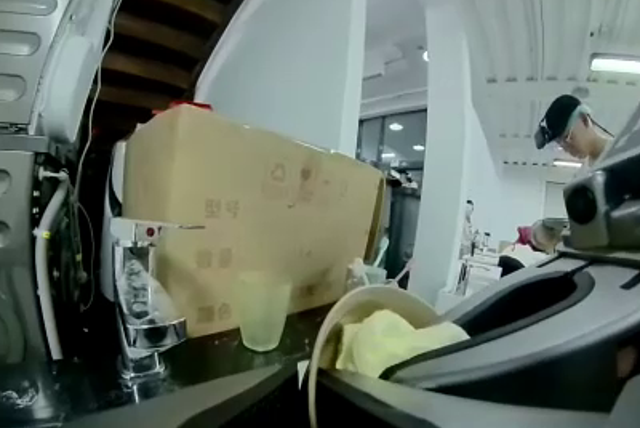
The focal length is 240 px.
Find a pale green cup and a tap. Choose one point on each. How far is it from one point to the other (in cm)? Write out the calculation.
Pale green cup: pixel (264, 308), depth ~ 30.7 cm
Tap: pixel (138, 298), depth ~ 16.7 cm
Offset across the image ~ 8.9 cm
Depth offset = 30.7 - 16.7 = 14.0 cm
Distance = sqrt(offset across the image**2 + depth offset**2) = sqrt(8.9**2 + 14.0**2) = 16.6 cm
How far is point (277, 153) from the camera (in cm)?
37.3
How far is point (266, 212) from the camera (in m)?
0.387
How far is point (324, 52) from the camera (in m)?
0.816
